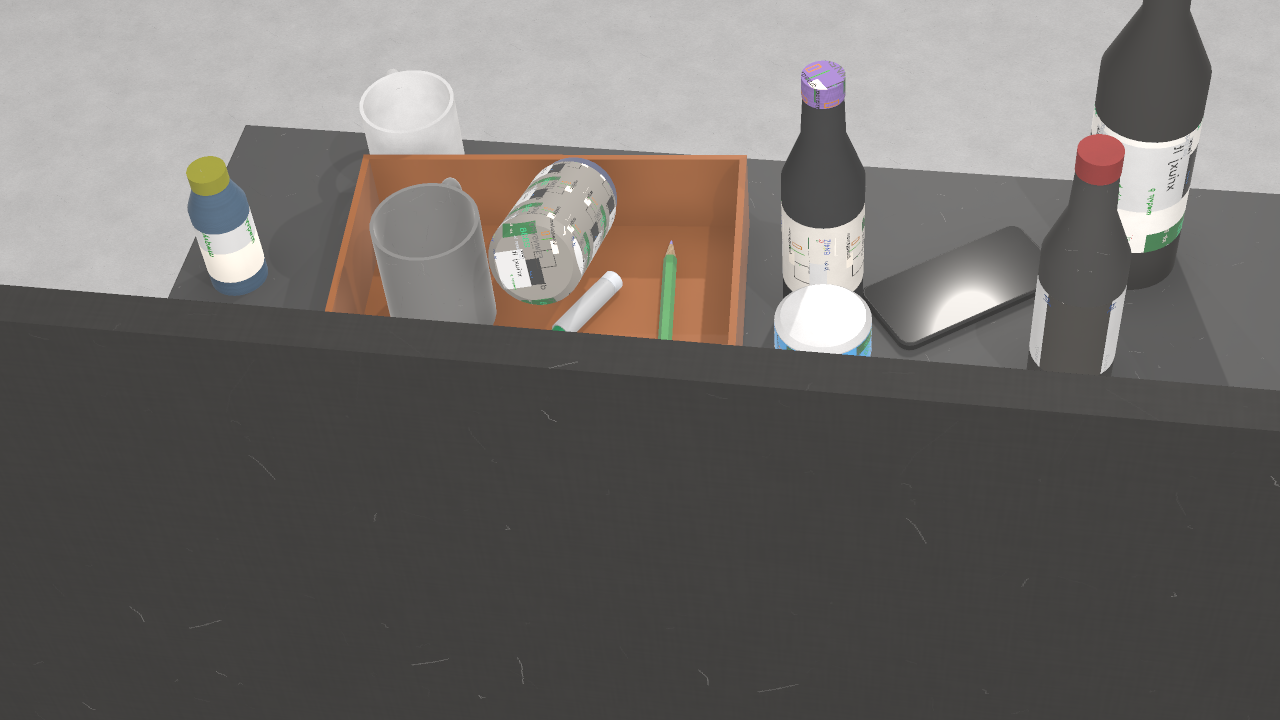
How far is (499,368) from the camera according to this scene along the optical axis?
0.77 meters

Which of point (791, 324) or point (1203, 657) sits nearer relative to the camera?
point (1203, 657)

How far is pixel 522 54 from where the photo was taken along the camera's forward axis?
113.27 inches

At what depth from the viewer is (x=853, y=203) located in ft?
4.49

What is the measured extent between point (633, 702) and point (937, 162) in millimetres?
1820

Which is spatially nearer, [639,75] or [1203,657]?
[1203,657]

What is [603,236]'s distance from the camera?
4.774ft

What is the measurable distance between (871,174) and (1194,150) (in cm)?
28.0

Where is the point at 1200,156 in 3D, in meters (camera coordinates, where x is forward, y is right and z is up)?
(2.635, 0.760, 0.276)

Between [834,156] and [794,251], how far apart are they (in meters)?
0.09

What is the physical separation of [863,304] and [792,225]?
4.04 inches

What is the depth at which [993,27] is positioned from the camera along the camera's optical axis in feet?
9.33

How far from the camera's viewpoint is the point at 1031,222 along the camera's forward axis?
152.8 cm

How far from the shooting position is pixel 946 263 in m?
1.49

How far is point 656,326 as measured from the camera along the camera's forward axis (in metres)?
1.48

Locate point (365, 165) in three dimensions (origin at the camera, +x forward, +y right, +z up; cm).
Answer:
(151.4, -21.4, 15.2)

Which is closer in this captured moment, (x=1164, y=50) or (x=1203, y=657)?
(x=1203, y=657)
